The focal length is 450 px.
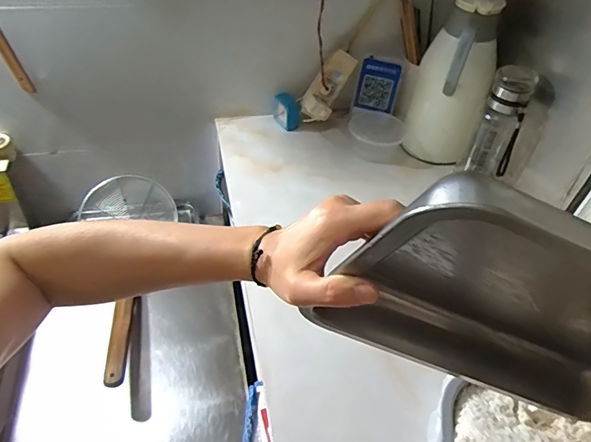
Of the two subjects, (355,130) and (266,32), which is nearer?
(355,130)

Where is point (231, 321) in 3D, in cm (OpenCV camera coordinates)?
(-13.3, 20.9, 93.5)

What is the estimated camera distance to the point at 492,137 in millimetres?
785

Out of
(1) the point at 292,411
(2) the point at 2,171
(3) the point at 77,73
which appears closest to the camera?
(1) the point at 292,411

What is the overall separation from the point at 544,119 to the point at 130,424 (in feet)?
2.877

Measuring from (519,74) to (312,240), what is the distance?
24.25 inches

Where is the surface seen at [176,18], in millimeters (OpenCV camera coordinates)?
(-250, -426, 943)

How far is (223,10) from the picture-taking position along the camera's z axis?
97.9 centimetres

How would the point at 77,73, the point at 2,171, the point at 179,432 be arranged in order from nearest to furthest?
the point at 179,432 < the point at 2,171 < the point at 77,73

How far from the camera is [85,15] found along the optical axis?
77.8 centimetres

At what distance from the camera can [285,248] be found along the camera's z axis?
31.8 cm

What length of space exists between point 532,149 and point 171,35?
0.765m

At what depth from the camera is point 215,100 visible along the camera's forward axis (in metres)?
1.147

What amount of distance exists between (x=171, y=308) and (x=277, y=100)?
490 mm

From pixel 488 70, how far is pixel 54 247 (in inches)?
29.78

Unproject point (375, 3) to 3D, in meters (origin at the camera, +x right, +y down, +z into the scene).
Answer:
(0.158, -0.430, 0.888)

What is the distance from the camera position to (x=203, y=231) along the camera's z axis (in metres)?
0.351

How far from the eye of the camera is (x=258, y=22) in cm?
102.7

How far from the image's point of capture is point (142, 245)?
34.6 centimetres

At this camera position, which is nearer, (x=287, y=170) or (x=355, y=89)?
(x=287, y=170)

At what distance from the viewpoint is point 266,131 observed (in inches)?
38.47

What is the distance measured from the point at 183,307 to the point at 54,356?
0.807 feet
